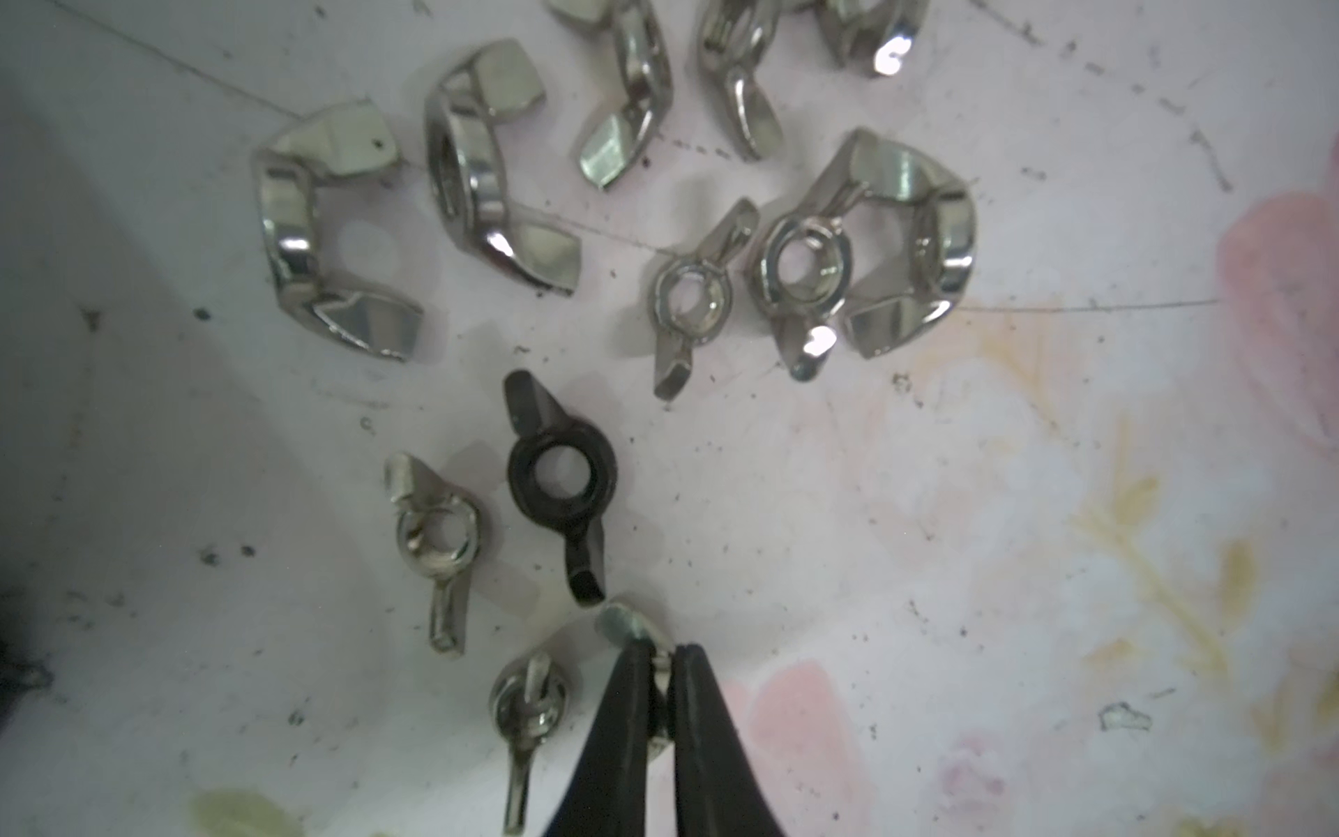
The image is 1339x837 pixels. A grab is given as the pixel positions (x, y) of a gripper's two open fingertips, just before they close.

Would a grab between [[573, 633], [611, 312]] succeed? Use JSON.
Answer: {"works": true}

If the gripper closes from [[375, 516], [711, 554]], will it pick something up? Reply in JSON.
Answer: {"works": false, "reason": "blocked"}

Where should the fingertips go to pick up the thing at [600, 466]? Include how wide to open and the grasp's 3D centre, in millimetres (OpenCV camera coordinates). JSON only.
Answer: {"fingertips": [[567, 635], [570, 286]], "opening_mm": 65, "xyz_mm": [-18, 11, 91]}

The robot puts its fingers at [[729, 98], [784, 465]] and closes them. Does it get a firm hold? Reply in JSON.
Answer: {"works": true}

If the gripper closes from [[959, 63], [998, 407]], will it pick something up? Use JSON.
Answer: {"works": false, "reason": "slips"}

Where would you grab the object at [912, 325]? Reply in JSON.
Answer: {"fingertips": [[687, 153], [948, 359]]}

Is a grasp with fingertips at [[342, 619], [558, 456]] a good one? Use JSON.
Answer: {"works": false, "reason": "blocked"}

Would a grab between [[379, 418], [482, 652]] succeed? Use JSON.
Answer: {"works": true}

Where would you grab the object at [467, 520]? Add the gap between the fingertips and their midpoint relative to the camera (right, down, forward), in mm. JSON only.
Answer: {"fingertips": [[444, 399], [457, 664]], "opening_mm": 50, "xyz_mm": [-40, 23, 90]}

